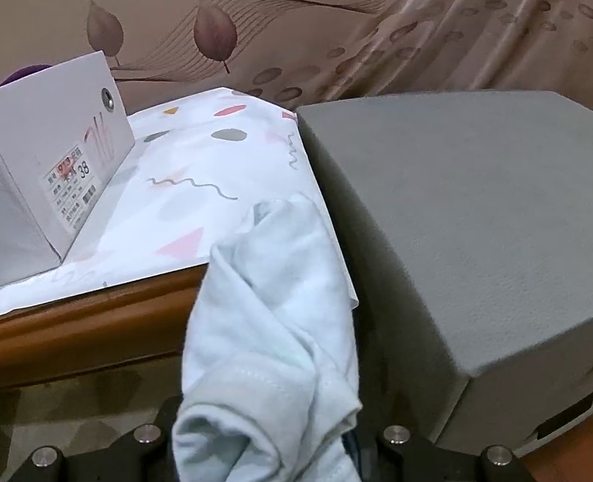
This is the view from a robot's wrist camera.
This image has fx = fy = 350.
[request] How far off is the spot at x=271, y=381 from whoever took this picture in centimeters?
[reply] 6.9 centimeters
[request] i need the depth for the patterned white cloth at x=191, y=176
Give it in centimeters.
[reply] 23.0 centimeters
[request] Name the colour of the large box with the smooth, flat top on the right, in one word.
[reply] Grey
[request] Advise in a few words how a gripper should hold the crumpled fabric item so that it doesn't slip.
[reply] Pinch several folds together firmly.
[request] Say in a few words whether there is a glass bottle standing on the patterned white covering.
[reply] No, there isn't one.
